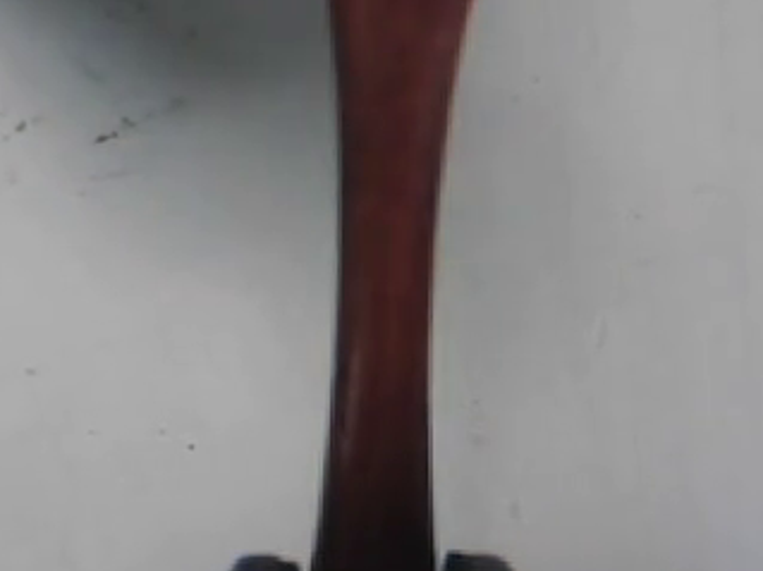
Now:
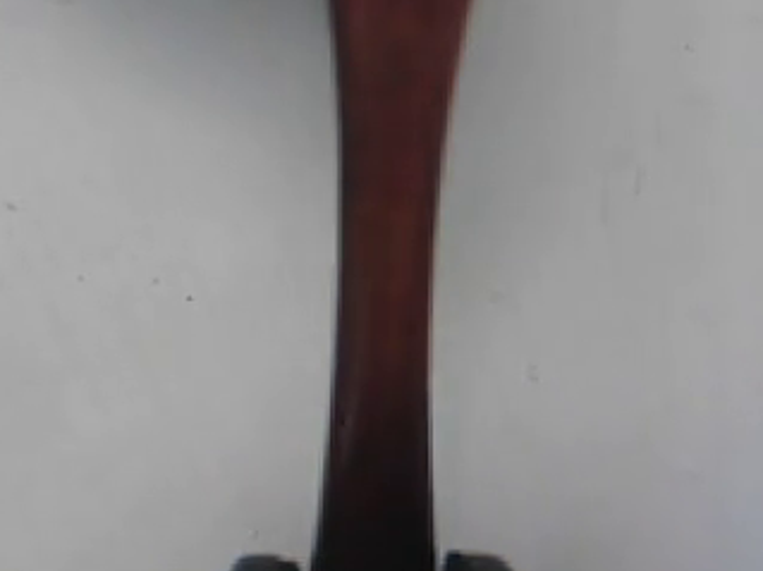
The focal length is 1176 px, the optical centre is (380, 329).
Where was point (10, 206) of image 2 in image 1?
[29, 370]
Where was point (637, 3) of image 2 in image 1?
[592, 182]
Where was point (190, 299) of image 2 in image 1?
[191, 448]
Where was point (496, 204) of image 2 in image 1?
[471, 357]
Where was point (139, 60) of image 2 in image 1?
[145, 243]
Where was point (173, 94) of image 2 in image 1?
[175, 270]
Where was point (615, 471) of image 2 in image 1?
out of view
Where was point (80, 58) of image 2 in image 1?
[92, 242]
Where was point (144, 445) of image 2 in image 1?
out of view
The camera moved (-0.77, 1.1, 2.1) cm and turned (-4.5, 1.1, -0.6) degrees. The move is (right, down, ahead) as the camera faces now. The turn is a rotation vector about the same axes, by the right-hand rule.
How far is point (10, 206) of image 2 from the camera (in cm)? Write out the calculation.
In image 1: (29, 370)
Lens distortion: small
Corrected for the turn = (29, 370) rotated by (4.5, -1.1, 0.6) degrees = (4, 274)
Disparity in y = 274 - 206 = 68 px
Pixels from centre = 274 - 329 = -55 px
Depth = (focal length * move down - pixels from centre * move ahead) / disparity = (1176 * 1.1 - (-55) * 2.1) / 68 = (1293.6 - (-115.5)) / 68 = 1409.1 / 68 = 20.7 cm
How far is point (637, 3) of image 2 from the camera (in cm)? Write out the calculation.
In image 1: (592, 182)
Lens distortion: small
Corrected for the turn = (592, 182) rotated by (4.5, -1.1, 0.6) degrees = (573, 90)
Disparity in y = 90 - 3 = 87 px
Pixels from centre = 90 - 329 = -239 px
Depth = (focal length * move down - pixels from centre * move ahead) / disparity = (1176 * 1.1 - (-239) * 2.1) / 87 = (1293.6 - (-501.9)) / 87 = 1795.5 / 87 = 20.6 cm
